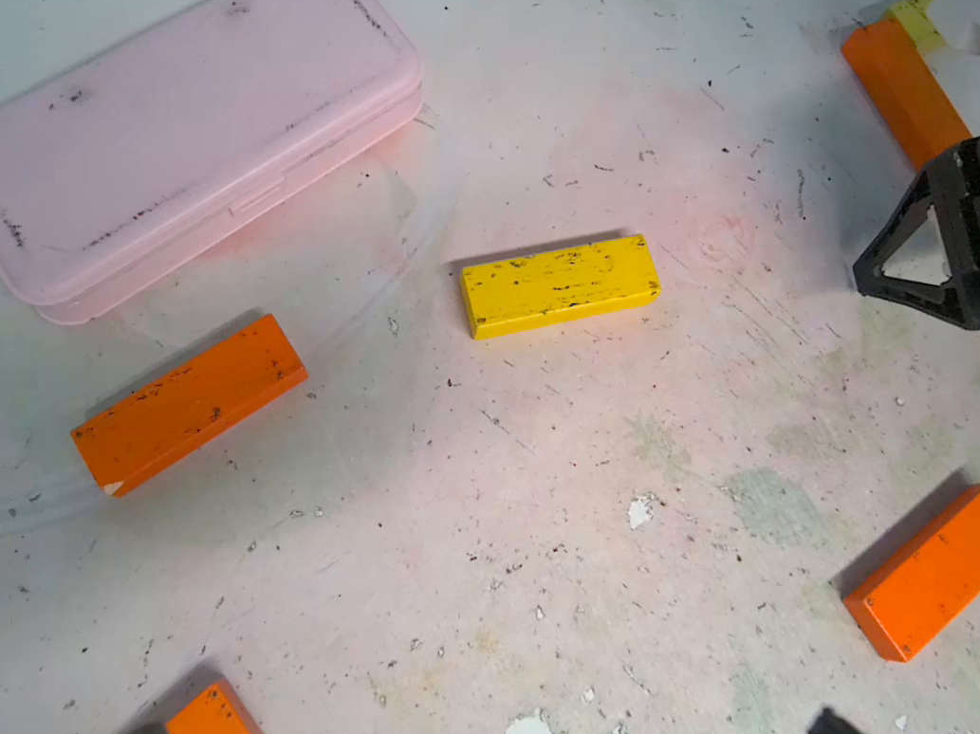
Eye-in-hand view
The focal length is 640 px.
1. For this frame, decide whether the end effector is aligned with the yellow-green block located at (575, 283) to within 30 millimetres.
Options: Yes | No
No
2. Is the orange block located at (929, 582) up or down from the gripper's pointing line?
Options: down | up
down
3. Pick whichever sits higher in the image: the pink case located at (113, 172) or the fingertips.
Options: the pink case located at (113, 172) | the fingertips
the pink case located at (113, 172)
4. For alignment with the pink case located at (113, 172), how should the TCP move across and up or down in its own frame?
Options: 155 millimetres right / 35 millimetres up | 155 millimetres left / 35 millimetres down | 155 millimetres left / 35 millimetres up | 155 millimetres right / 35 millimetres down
155 millimetres left / 35 millimetres up
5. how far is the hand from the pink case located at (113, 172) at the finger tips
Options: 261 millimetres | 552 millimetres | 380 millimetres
261 millimetres
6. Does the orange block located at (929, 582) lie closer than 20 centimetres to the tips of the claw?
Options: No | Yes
No
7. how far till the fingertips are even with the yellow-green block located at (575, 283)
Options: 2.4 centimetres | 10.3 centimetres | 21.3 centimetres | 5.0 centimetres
21.3 centimetres
